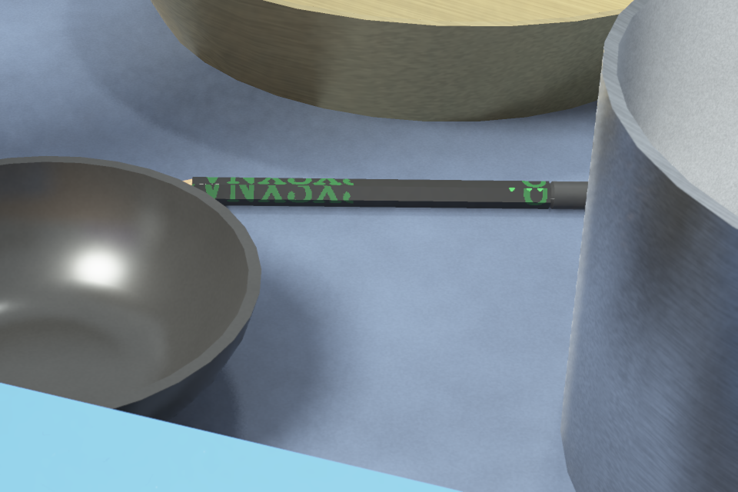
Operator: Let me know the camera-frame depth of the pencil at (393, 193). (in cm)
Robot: approximately 43.6 centimetres
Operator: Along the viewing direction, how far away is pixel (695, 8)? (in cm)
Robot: approximately 36.0 centimetres
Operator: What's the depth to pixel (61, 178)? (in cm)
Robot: approximately 39.1 centimetres
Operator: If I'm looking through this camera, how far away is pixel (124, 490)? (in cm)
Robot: approximately 25.6 centimetres
